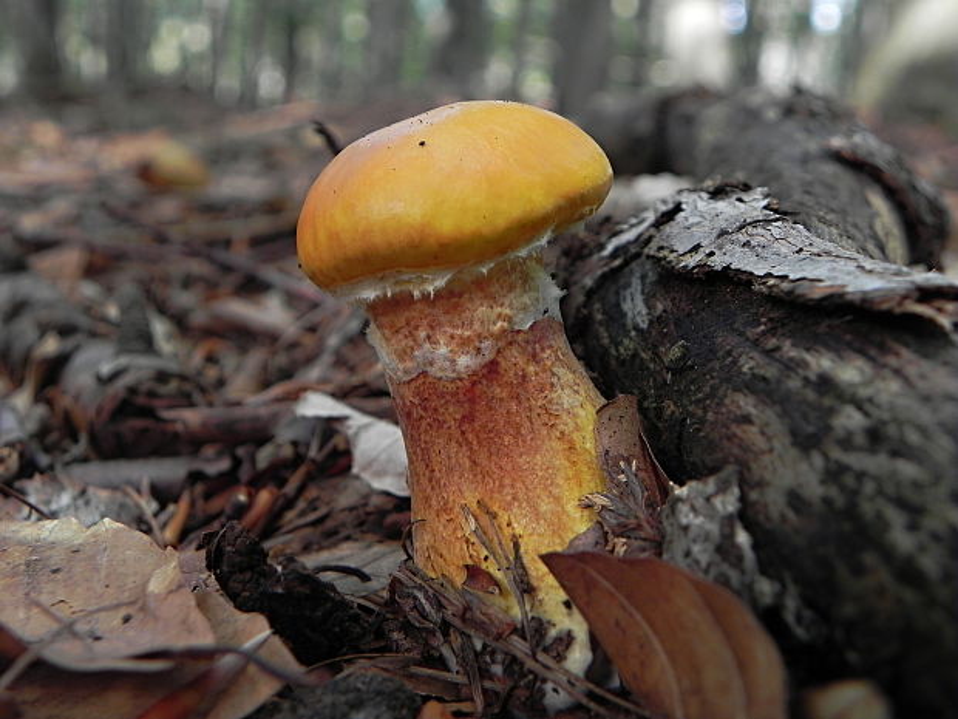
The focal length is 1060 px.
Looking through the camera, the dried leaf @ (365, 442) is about 21.5 cm away.
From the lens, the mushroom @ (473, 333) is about 16.9 cm away.
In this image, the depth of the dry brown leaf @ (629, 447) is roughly 16.9 cm.
